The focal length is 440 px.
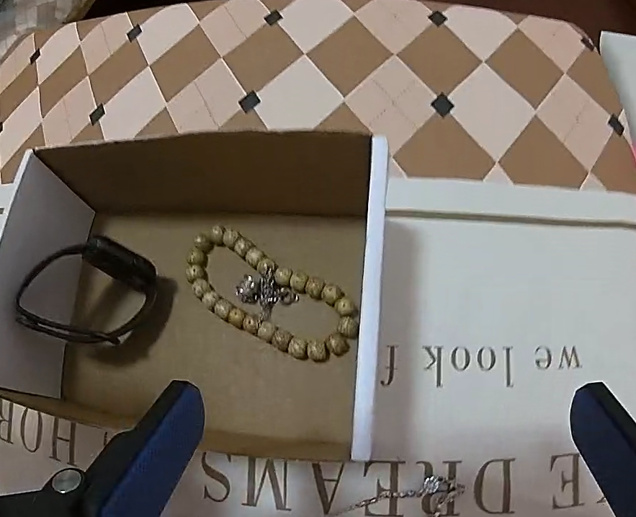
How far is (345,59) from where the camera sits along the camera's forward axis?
26.9cm

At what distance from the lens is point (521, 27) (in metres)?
0.267

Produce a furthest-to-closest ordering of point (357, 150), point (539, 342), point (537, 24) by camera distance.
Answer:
point (537, 24) → point (539, 342) → point (357, 150)

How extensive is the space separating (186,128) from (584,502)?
0.307 metres

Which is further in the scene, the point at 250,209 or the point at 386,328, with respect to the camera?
the point at 250,209

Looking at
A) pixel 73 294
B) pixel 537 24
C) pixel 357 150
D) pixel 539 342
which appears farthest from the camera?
pixel 537 24

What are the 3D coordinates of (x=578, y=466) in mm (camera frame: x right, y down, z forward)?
(122, 102, 170)

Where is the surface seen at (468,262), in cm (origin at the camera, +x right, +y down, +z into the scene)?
(7.5, 0.2, 21.4)

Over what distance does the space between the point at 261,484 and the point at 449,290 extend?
13.0 cm

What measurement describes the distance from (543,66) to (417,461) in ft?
0.848

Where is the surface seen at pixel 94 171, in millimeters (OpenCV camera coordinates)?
(-115, -43, 204)

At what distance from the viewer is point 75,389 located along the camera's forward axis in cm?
21.2

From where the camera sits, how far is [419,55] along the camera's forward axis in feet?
0.868

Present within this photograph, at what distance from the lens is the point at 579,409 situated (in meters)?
0.090

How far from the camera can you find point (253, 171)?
19.6cm

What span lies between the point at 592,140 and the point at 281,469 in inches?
10.11

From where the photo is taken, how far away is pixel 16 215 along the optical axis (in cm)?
18.0

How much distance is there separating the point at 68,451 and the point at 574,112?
36.6cm

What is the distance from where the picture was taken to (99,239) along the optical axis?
0.194m

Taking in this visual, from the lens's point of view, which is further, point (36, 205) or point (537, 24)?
point (537, 24)

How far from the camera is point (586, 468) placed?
16.9 centimetres

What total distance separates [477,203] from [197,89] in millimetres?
193
